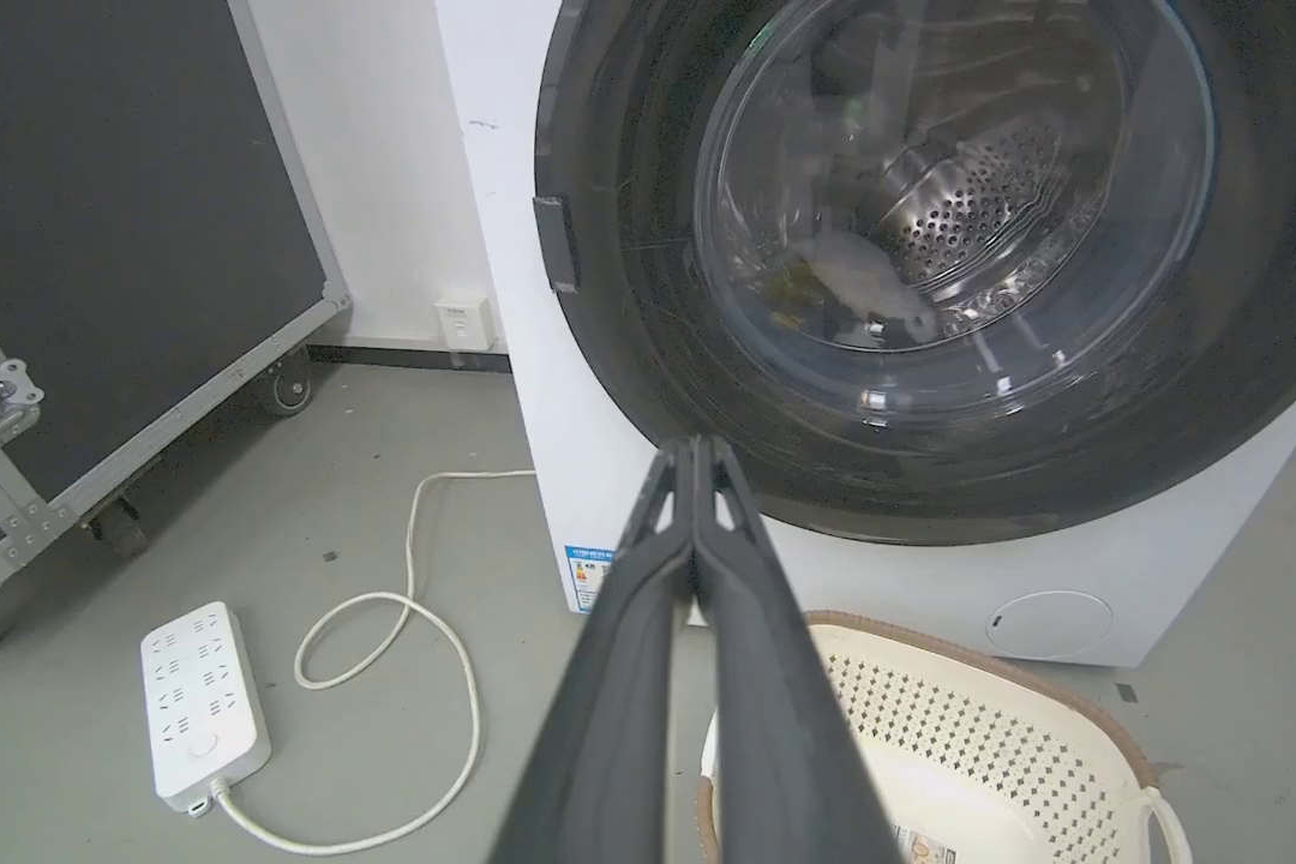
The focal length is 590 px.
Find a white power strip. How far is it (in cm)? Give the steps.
Pixel: (208, 730)
Endpoints: (149, 724), (256, 695)
Size in pixels = √((256 − 149)² + (724 − 695)²) = 111 px
Real size ≈ 11.1 cm
Depth = focal length × real size / size in pixels = 590 × 11.1 / 111 = 59.0 cm
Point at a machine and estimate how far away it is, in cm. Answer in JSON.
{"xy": [965, 247], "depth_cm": 41.2}
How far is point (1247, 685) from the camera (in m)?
0.60
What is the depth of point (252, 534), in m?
0.85
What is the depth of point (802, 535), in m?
0.55
